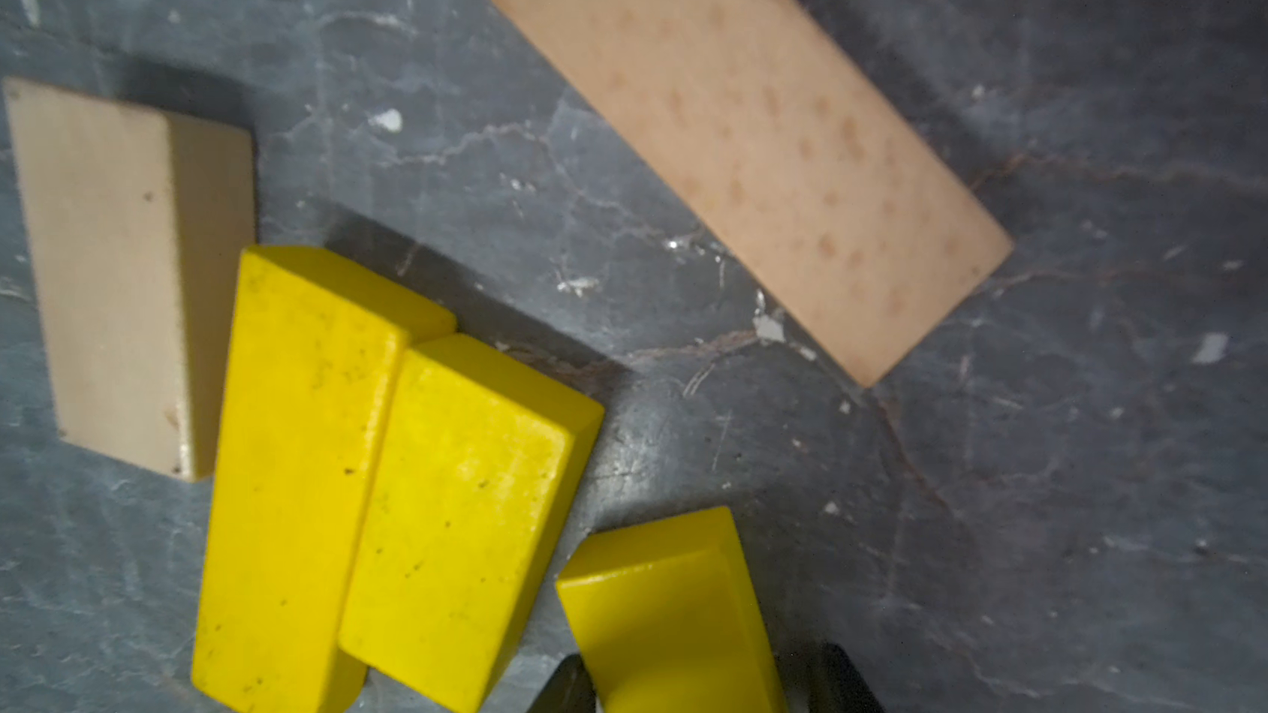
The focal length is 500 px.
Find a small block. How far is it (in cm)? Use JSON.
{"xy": [490, 437], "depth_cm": 8.0}
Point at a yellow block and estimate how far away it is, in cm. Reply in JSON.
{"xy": [325, 322], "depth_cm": 7.9}
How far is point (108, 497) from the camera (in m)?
0.118
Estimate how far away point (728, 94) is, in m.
0.064
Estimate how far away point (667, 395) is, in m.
0.090
